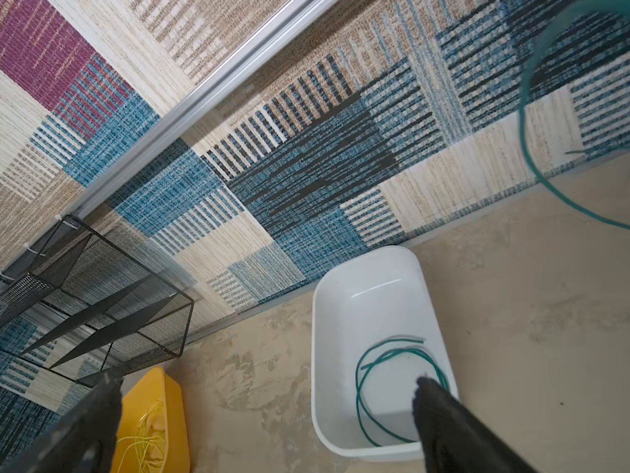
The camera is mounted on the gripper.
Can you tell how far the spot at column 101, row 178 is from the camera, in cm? 44.4 centimetres
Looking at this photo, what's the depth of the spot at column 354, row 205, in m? 0.557 metres
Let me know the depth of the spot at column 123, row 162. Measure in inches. 16.8 inches
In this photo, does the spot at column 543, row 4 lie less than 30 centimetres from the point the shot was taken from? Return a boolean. false
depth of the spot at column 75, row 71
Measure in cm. 38.6 centimetres
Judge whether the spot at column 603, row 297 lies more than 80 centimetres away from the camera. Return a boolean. false
